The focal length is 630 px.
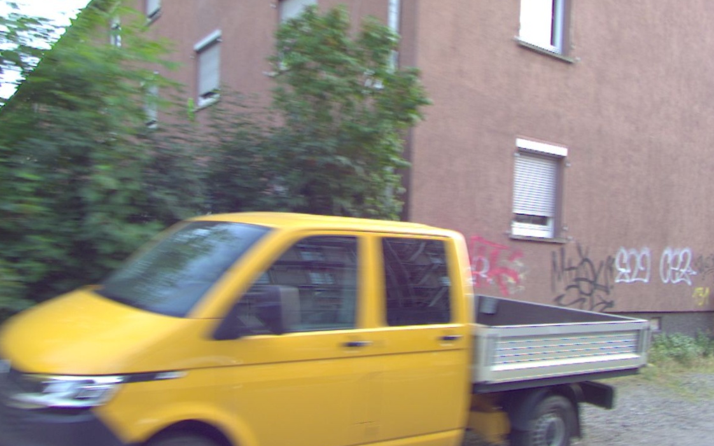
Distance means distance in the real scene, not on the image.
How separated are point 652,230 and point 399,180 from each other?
6.32m

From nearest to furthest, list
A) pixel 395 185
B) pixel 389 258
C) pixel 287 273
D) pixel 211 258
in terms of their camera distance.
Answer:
1. pixel 211 258
2. pixel 287 273
3. pixel 389 258
4. pixel 395 185

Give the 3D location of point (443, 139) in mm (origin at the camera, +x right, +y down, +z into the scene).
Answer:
(1138, -1082, 9012)

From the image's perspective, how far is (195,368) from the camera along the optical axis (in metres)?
3.27

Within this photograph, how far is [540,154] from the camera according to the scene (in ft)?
34.7

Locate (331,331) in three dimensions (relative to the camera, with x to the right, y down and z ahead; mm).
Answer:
(-160, 651, 3893)

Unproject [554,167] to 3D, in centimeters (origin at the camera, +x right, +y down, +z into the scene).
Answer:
(312, -82, 1084)

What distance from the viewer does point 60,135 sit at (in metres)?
5.67

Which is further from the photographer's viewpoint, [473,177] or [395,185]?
[473,177]

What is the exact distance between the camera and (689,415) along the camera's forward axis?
8003mm

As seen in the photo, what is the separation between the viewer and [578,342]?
552cm

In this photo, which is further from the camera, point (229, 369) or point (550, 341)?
point (550, 341)

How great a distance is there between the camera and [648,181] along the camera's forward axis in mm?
12561

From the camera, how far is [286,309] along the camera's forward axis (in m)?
3.60

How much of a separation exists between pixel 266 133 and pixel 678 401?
634 centimetres

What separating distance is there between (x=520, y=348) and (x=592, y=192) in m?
7.05

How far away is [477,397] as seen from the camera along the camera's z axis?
5.32 metres

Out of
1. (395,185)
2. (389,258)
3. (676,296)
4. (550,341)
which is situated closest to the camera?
(389,258)

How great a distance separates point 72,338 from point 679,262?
503 inches

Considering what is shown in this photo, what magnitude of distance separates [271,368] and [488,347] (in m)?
1.86

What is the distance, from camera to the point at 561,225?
10774mm

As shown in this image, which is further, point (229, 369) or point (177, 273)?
point (177, 273)

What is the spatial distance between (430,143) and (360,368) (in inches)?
207
